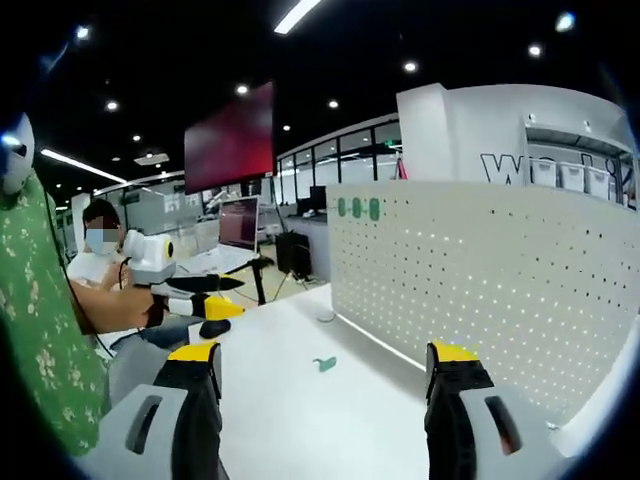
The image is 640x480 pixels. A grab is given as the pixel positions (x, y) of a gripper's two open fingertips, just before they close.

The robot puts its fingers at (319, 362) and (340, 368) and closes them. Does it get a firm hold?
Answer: Yes

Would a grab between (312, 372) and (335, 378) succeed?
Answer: No

